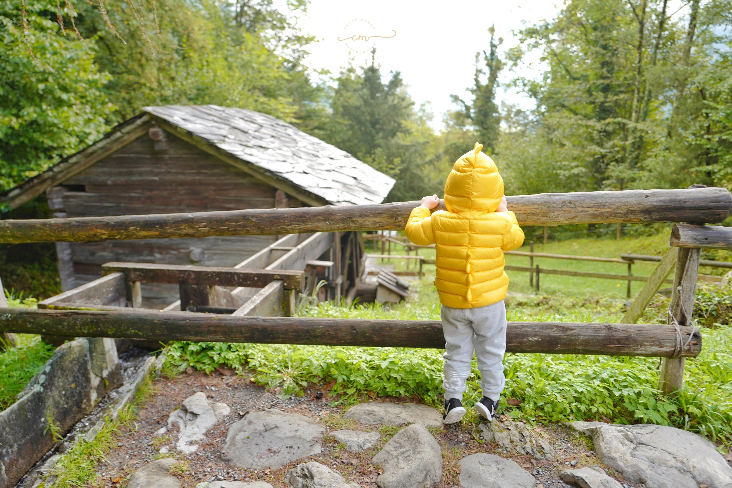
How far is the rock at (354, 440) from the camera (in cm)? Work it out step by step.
Edge pixels: (329, 433), (379, 438)
Actual span ≈ 28.6 cm
Apparent span = √((379 − 329)² + (438 − 433)²) = 50 px
Focal length ≈ 430 px
Depth = focal length × actual span ÷ apparent span = 430 × 28.6 ÷ 50 = 246.0 cm
